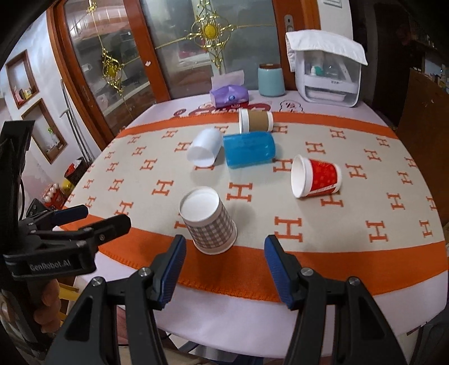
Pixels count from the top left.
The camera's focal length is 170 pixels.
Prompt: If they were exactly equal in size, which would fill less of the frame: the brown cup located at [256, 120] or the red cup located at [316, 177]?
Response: the brown cup

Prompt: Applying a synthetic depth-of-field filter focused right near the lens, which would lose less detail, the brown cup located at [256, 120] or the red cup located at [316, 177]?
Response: the red cup

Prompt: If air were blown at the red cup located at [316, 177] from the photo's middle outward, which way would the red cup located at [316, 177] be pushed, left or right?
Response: right

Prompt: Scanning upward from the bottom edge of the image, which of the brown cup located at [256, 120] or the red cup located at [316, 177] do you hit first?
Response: the red cup

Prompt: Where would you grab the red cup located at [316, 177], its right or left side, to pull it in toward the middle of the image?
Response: left

